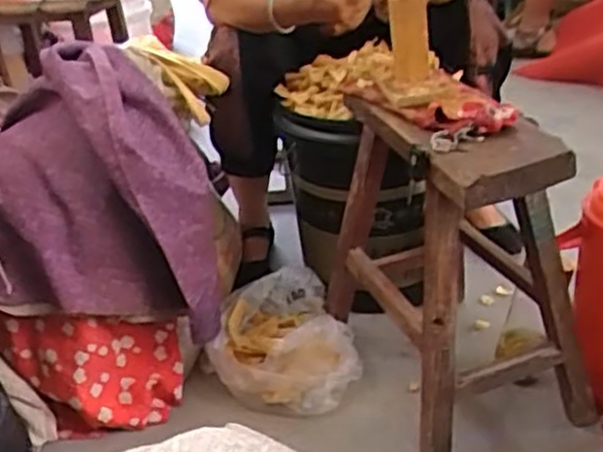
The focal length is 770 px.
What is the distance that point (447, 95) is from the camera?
1.035m

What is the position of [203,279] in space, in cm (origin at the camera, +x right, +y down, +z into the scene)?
(-14.1, 7.7, 110.7)

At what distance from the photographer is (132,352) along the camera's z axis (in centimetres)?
119.1

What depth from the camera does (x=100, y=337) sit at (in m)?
1.130

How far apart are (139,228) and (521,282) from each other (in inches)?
21.39

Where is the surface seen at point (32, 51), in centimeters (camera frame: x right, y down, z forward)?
(-75.3, -48.8, 214.3)

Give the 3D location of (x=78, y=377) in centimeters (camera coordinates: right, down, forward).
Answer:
(-32.7, 22.3, 112.5)

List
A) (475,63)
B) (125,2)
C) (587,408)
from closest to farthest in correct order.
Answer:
1. (587,408)
2. (475,63)
3. (125,2)

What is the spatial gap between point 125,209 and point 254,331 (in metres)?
0.340

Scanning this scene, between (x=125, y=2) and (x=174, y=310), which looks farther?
(x=125, y=2)

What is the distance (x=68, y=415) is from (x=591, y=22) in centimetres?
187.2

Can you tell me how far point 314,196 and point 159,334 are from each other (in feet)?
1.144

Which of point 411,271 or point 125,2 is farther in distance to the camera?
point 125,2

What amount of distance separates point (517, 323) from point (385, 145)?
1.275 ft

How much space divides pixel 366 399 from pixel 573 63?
5.399 ft

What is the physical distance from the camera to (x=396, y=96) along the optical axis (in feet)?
3.435

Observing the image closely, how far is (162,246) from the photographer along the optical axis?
3.580 feet

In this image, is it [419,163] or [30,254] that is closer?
[419,163]

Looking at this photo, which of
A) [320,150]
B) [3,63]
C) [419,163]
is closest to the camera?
[419,163]

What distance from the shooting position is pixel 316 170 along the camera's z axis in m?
1.292

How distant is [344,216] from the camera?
122.6 centimetres

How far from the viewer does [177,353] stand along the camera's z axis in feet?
4.018

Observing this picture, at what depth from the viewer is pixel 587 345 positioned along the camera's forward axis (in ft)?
3.739
